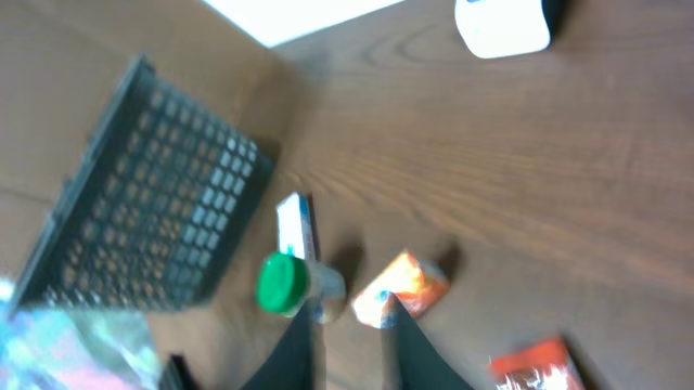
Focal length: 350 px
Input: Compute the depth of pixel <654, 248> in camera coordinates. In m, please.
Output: It's 0.233 meters away.
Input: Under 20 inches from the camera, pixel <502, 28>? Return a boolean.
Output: true
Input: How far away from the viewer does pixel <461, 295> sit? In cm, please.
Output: The depth is 31.8 centimeters.
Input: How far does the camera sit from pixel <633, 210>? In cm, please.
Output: Roughly 24.8 centimeters.
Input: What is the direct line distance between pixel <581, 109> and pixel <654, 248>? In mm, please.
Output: roughly 128 millimeters
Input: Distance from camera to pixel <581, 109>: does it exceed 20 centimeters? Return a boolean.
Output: true
